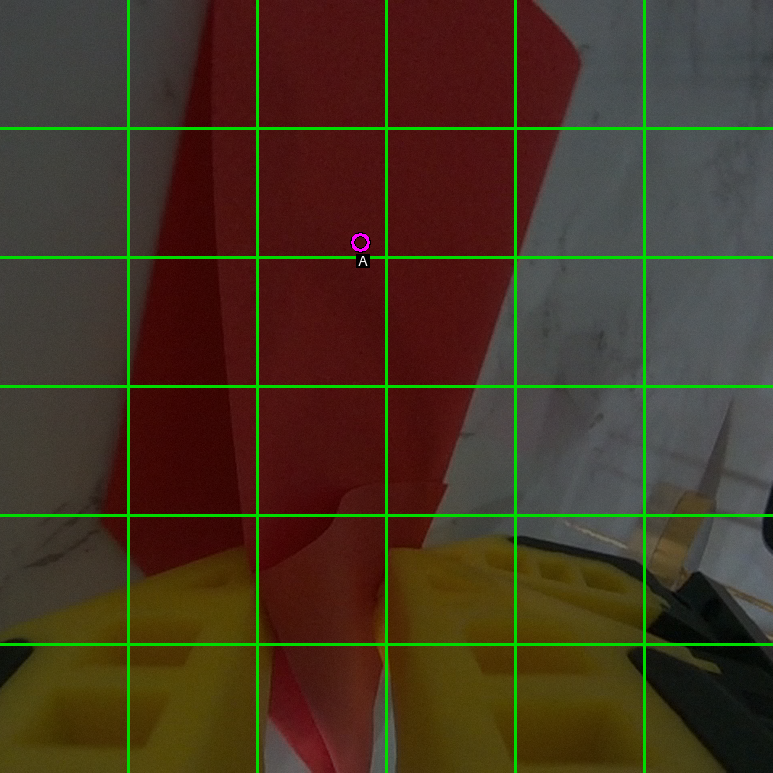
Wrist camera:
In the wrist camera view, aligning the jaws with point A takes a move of 0.4cm to the right and 4.0cm up.
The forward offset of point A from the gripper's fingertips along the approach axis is 3.9cm.
